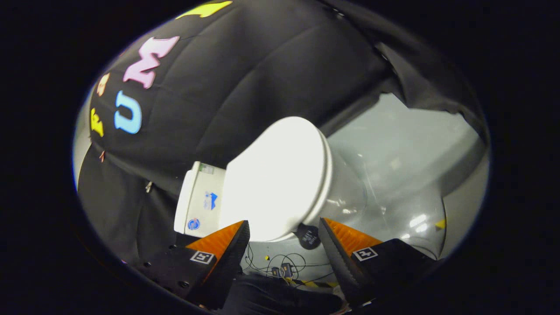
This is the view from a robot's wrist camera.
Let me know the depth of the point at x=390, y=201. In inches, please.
17.0 in.

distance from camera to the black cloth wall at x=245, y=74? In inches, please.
18.9 in.

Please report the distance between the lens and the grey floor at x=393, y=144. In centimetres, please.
48.6 cm.

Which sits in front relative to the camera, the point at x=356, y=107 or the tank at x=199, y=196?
The tank at x=199, y=196.

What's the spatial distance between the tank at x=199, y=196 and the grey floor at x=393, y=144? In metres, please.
0.852 m.

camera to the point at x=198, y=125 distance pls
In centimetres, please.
65.7 cm.

